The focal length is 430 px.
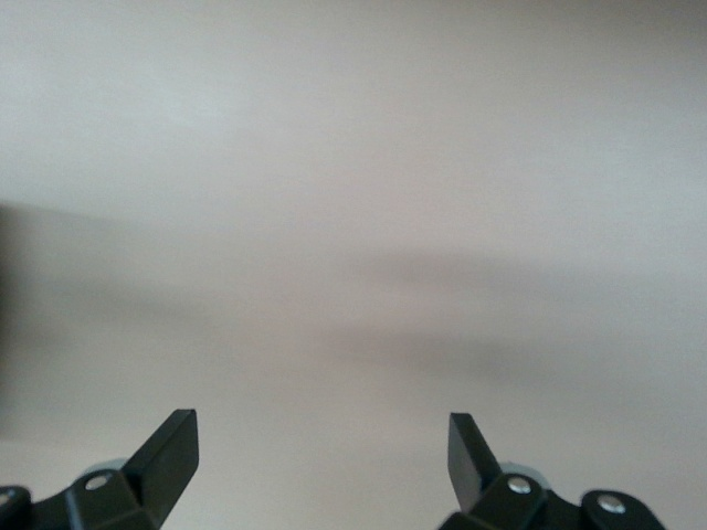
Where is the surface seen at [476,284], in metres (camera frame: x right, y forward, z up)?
(0.117, 0.417, -0.017)

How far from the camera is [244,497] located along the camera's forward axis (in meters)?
0.467

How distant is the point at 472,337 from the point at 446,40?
27.8 cm

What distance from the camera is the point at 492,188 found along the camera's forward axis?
1.308 feet

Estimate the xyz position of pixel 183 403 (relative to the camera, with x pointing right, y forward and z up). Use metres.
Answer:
(-0.180, 0.444, -0.143)

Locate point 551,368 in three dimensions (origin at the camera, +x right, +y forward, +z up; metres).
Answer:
(0.200, 0.435, -0.104)

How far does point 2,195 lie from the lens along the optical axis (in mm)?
401

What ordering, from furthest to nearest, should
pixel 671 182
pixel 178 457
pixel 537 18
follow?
1. pixel 671 182
2. pixel 537 18
3. pixel 178 457

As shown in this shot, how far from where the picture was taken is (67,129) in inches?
15.33

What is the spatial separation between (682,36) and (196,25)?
426mm

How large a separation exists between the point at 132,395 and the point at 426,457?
0.318 m

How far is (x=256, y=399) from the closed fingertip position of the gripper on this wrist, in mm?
304

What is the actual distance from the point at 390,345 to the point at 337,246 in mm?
113

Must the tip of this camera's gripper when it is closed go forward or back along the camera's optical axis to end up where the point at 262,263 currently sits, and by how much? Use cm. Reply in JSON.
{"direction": "forward", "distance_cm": 25.0}

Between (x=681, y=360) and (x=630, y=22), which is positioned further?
(x=681, y=360)

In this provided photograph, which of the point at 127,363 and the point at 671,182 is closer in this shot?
the point at 671,182

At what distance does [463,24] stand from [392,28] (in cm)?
6.2

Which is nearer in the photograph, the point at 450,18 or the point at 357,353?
the point at 450,18

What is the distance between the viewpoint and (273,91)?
382 mm

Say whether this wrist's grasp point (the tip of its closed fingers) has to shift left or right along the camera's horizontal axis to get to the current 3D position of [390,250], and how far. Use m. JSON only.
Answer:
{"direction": "right", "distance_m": 0.044}

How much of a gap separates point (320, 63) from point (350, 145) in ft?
0.247

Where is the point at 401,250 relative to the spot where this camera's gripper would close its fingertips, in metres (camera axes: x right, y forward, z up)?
(0.054, 0.247, 0.076)

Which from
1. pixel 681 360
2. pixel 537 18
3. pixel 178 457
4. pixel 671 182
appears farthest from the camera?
pixel 681 360

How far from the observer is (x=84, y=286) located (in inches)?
16.48

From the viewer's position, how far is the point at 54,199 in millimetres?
402

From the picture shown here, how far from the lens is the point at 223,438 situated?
0.452 meters

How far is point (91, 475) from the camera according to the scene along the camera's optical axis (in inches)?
4.28
